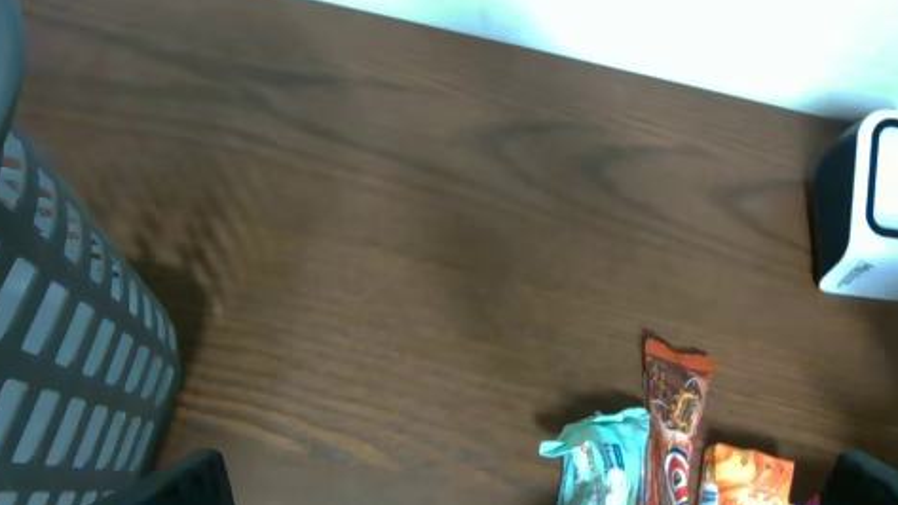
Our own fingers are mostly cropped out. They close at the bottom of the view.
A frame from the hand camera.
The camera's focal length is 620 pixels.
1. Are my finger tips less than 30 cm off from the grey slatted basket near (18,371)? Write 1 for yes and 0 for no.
1
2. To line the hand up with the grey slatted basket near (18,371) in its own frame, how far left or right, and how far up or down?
left: 17.7 cm / down: 5.5 cm
